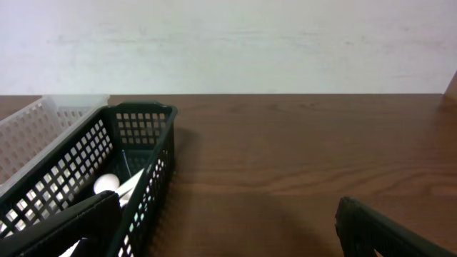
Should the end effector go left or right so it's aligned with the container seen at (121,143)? left
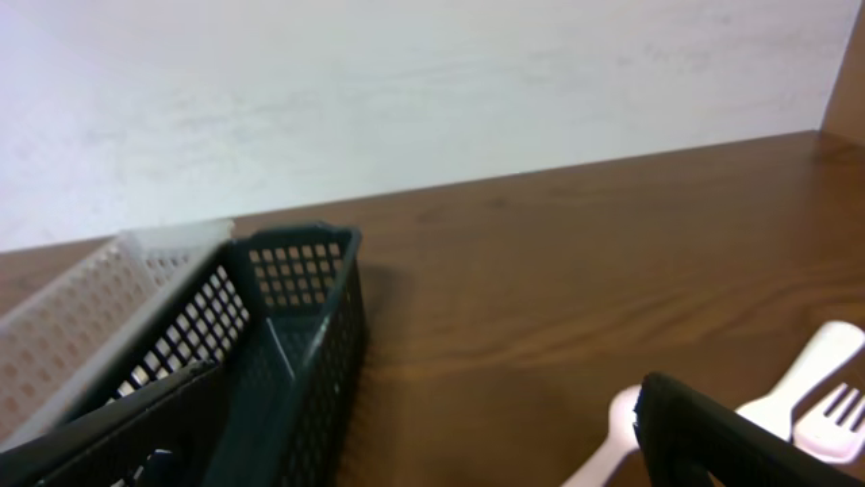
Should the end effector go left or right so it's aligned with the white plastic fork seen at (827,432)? right
